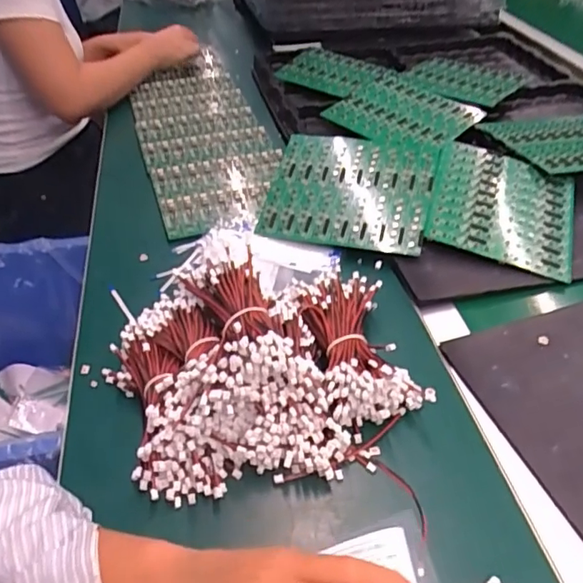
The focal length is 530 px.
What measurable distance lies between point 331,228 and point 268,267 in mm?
87

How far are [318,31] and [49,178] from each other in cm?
61.4

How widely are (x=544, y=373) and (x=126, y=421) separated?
1.250 feet

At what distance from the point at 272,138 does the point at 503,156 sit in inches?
13.33

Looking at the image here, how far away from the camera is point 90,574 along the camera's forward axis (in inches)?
10.66

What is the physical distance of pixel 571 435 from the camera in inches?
17.45

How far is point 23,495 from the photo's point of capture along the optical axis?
330 mm

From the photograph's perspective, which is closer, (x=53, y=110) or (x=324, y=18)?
(x=53, y=110)

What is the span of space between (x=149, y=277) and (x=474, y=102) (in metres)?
0.586

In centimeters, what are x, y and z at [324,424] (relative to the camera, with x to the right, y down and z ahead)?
(2.7, 10.7, 42.8)

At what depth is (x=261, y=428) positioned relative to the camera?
415mm

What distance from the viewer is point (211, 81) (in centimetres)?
97.1

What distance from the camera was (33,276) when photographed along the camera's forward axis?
0.886 meters

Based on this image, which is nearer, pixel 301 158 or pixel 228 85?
pixel 301 158

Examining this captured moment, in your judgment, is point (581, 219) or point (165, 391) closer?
point (165, 391)

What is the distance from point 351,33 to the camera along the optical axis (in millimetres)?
1138

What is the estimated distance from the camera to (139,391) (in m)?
0.462

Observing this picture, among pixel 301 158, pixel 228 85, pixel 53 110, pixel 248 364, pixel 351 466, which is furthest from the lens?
pixel 228 85

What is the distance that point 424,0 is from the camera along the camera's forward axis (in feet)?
3.720

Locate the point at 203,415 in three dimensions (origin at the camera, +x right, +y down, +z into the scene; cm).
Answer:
(-6.4, 9.1, 38.8)

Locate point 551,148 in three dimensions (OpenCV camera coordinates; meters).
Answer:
(0.351, -0.193, 0.714)

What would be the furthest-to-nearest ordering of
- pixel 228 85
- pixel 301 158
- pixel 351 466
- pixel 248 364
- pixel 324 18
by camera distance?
1. pixel 324 18
2. pixel 228 85
3. pixel 301 158
4. pixel 351 466
5. pixel 248 364

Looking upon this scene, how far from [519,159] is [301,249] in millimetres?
325
